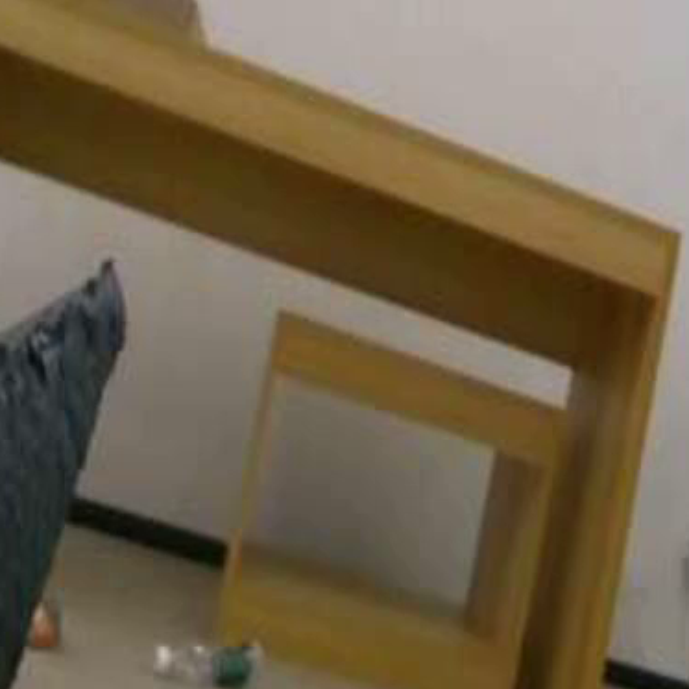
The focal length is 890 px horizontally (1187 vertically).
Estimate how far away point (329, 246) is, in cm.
181.6
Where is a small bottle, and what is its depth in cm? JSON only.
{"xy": [194, 664], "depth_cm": 140.2}
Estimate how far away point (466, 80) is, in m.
2.158
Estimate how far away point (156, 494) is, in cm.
202.1
